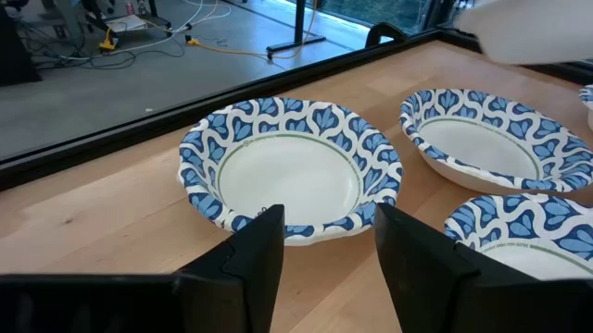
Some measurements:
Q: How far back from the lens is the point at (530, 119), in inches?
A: The point at (530, 119) sits about 12.9in away.
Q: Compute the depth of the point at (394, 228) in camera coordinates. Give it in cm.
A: The point at (394, 228) sits about 8.8cm away.
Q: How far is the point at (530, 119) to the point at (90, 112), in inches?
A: That's roughly 84.0in.
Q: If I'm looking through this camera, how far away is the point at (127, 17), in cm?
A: About 215.9cm from the camera.
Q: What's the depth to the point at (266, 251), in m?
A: I'd estimate 0.079m.
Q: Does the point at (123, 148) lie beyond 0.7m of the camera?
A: no
